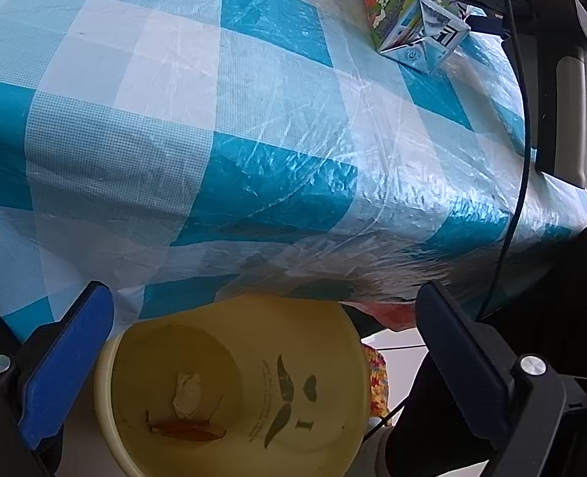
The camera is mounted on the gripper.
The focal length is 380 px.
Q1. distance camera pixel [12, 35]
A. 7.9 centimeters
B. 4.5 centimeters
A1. A.

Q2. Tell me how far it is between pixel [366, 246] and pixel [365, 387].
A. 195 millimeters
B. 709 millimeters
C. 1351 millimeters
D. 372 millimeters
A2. A.

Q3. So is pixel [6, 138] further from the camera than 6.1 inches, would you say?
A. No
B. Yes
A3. A.

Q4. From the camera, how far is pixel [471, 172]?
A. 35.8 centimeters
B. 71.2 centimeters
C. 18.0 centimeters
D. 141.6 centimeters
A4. C.

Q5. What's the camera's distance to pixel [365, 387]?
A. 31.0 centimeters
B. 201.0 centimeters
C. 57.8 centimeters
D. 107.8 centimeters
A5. A.

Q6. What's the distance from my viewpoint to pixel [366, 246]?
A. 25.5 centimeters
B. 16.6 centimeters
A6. B.

